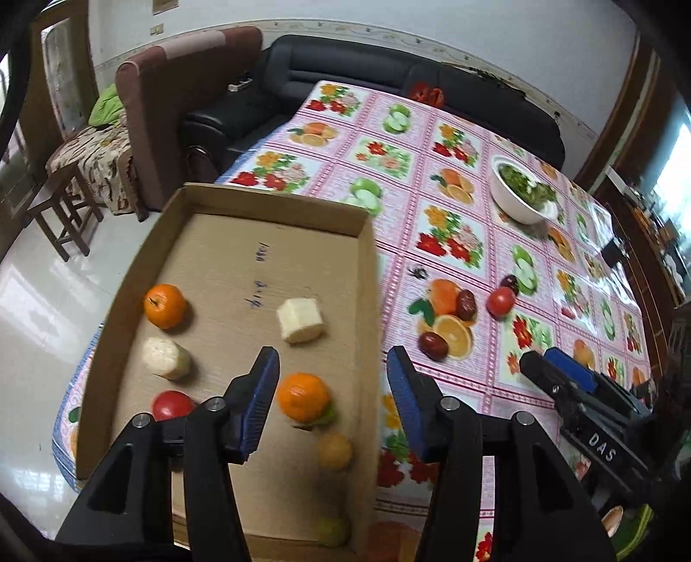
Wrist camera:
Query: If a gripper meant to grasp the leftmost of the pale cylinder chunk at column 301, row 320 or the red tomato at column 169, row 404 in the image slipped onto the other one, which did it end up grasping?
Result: The pale cylinder chunk
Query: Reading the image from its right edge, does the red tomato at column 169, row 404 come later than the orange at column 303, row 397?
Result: Yes
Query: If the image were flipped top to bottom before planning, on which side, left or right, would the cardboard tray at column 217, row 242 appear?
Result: Left
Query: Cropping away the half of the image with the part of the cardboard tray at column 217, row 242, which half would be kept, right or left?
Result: Right
